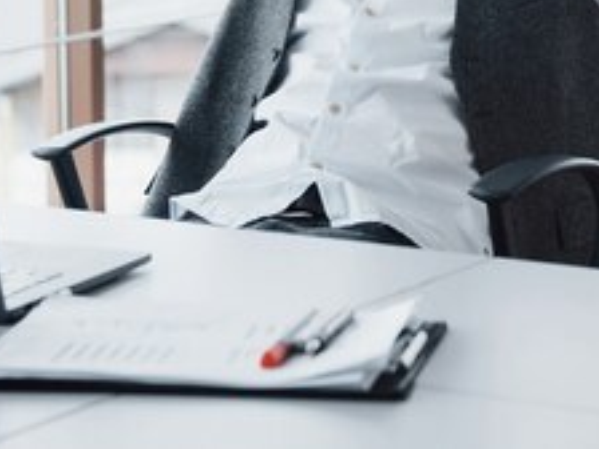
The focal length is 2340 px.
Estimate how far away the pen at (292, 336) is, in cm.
166.0
